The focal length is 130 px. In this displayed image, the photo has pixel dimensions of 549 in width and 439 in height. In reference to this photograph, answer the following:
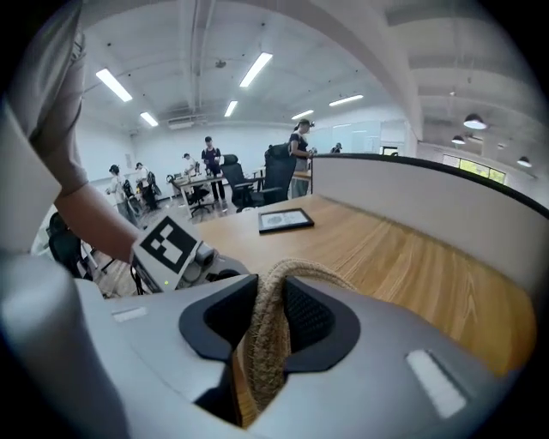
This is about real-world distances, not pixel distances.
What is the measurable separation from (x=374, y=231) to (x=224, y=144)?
19.826ft

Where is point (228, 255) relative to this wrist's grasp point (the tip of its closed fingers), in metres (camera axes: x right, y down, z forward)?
(-0.123, 0.066, 0.247)

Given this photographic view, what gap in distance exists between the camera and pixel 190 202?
9.256ft

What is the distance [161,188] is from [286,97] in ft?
20.531

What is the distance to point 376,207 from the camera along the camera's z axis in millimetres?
501

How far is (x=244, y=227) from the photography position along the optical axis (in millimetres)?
500

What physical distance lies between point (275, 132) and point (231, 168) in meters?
4.919

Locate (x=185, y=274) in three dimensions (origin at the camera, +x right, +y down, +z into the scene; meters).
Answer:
(-0.111, 0.076, 0.136)

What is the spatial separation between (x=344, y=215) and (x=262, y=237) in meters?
0.367

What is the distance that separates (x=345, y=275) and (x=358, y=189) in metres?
0.473

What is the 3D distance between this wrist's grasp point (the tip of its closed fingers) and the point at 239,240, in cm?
33.3

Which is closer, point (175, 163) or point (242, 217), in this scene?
point (242, 217)

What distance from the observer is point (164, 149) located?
401.8 centimetres

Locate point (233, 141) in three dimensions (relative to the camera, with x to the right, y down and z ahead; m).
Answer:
(-1.728, -3.203, 5.054)

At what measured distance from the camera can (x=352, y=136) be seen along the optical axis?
402.8 centimetres

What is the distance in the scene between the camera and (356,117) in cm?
365.3

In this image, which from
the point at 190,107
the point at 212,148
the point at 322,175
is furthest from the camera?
the point at 190,107

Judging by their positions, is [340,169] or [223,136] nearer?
[340,169]

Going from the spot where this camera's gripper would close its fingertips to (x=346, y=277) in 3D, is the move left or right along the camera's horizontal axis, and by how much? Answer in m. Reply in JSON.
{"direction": "right", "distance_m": 0.171}

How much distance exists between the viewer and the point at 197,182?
2.397 metres

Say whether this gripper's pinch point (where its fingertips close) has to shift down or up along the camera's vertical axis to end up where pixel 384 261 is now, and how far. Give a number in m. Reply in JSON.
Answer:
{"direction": "down", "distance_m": 0.069}

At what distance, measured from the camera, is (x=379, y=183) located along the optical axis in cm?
46.0

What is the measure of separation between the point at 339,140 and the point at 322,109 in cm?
166.0

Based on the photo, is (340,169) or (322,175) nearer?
(340,169)

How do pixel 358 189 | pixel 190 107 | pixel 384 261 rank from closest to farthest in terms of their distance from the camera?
pixel 384 261 → pixel 358 189 → pixel 190 107

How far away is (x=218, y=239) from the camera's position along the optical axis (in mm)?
433

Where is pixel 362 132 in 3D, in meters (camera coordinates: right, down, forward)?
(3.222, -2.992, 3.690)
